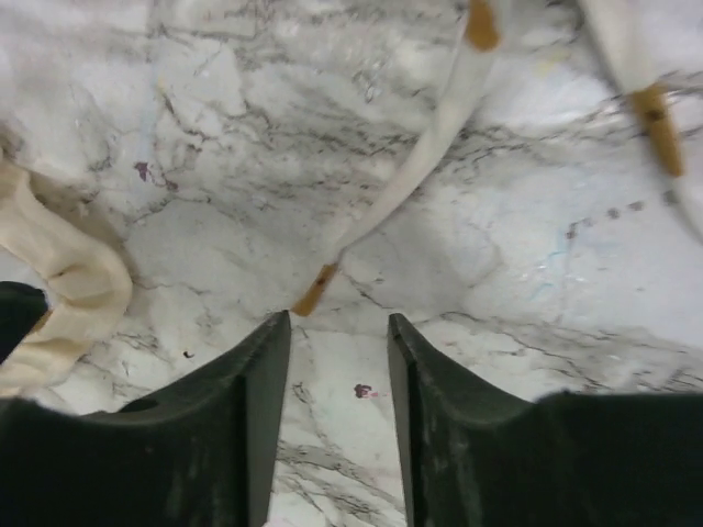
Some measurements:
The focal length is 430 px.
[request] How much farther from the viewer is the surface at (553, 42) than the surface at (443, 504)?
A) 2 inches B) 1 inch C) 3 inches
[reply] C) 3 inches
[request] Report the point-to-point distance between the surface at (267, 184) and the surface at (553, 42).
A) 8 inches B) 5 inches
[reply] B) 5 inches
[request] what depth is the surface at (331, 295) at
A) 8 inches B) 16 inches C) 4 inches D) 2 inches
[reply] A) 8 inches
[request] From this vantage point, how far off is the surface at (402, 71)?
A) 6 inches B) 4 inches
[reply] A) 6 inches
